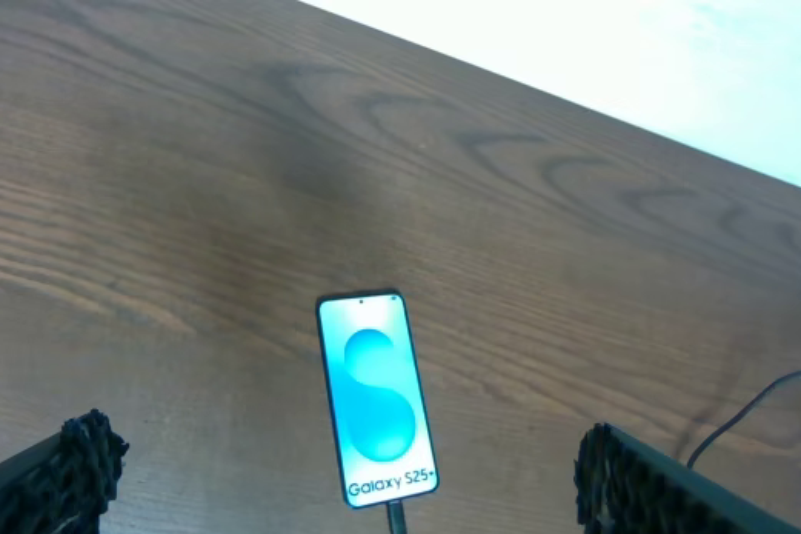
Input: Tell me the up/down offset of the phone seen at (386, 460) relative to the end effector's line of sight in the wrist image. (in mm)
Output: down: 217
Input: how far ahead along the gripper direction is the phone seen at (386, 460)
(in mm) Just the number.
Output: 206
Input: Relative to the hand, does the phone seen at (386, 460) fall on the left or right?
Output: right
